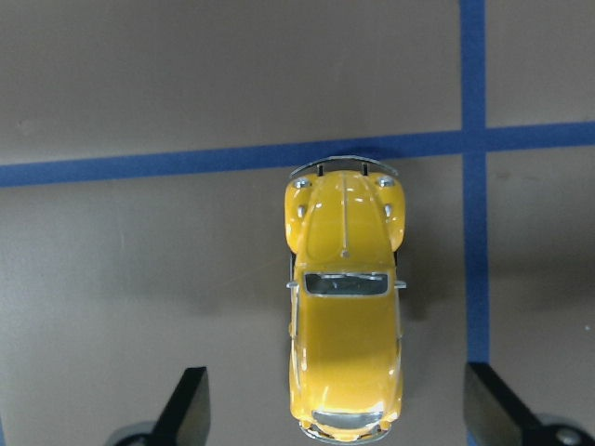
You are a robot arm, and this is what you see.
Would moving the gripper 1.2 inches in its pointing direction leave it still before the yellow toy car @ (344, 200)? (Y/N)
N
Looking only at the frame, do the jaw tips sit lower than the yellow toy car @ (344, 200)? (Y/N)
Y
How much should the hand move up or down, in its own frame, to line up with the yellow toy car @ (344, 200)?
2.6 inches up
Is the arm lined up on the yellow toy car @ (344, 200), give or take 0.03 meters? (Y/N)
N
